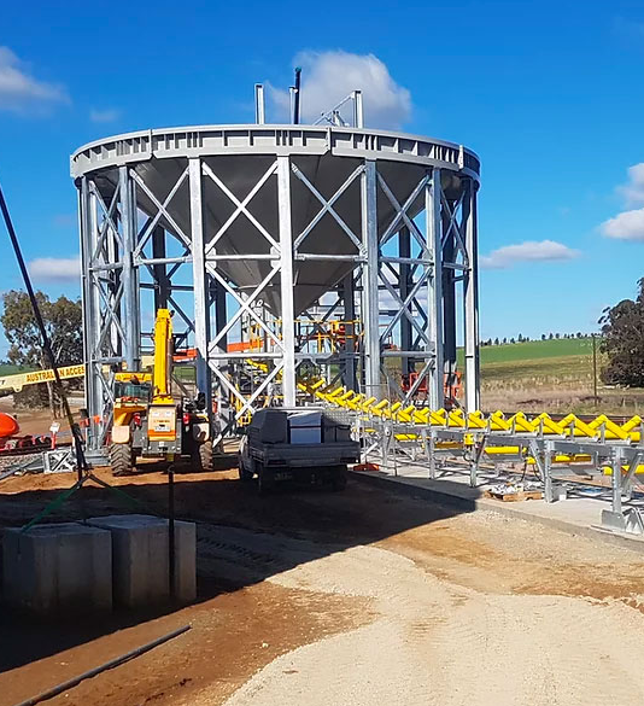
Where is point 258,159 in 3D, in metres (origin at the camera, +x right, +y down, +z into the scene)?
(-1.99, -6.19, 32.89)

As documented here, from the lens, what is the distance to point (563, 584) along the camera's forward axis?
1083 cm

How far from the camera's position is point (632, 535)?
12.9 m

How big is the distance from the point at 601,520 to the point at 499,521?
73.8 inches

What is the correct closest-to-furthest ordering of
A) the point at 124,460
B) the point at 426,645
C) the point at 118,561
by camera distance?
the point at 426,645, the point at 118,561, the point at 124,460

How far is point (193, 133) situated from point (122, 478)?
40.4ft

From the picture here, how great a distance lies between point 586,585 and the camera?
10.7 metres

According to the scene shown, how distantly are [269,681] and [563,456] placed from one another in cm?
1024

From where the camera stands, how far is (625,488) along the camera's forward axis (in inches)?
534

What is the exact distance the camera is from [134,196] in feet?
114

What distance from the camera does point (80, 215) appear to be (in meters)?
37.3

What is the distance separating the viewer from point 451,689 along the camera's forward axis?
23.4ft

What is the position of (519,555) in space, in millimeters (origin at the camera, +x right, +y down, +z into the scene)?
(2557, 2632, 12818)

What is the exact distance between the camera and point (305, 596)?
11.0 metres

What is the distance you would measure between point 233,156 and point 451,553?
21660mm

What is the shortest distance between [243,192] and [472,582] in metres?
24.8

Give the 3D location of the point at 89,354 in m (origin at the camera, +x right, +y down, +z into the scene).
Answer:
(-8.00, 0.06, 35.93)

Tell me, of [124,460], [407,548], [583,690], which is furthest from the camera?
[124,460]

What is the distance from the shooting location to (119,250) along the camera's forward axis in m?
34.7

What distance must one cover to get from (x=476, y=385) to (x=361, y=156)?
370 inches

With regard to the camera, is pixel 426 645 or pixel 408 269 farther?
pixel 408 269

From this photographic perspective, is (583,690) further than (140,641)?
No

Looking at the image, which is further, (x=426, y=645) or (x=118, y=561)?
(x=118, y=561)
